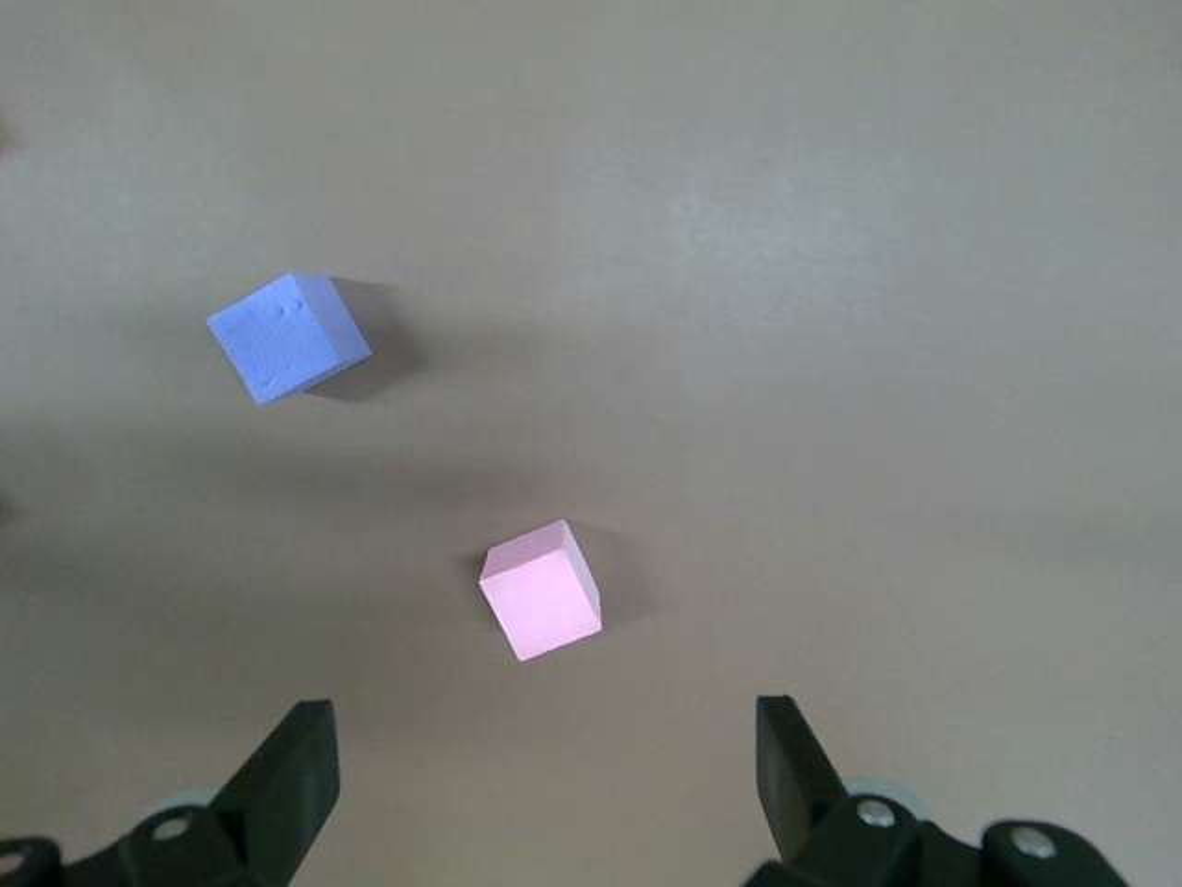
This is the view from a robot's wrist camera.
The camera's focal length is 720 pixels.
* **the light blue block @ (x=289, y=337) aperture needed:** 8 cm
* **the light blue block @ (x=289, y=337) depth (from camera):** 42 cm
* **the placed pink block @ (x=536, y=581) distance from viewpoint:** 45 cm
